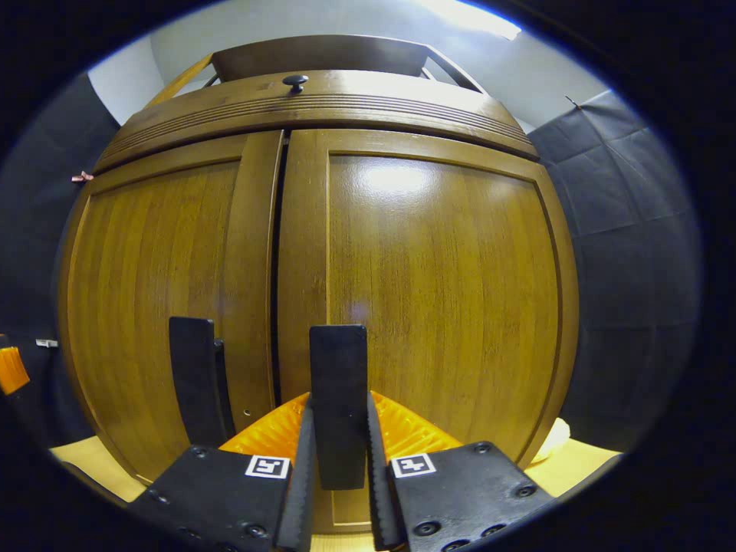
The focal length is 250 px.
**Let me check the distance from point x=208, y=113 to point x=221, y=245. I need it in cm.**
Approx. 19.7 cm.

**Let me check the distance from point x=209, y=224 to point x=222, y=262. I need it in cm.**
Approx. 3.8 cm.

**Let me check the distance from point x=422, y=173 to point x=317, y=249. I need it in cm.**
Approx. 11.3 cm.

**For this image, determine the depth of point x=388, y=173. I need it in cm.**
Approx. 17.9 cm.

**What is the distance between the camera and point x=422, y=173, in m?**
Approx. 0.184 m.

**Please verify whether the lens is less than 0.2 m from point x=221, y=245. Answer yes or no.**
Yes.

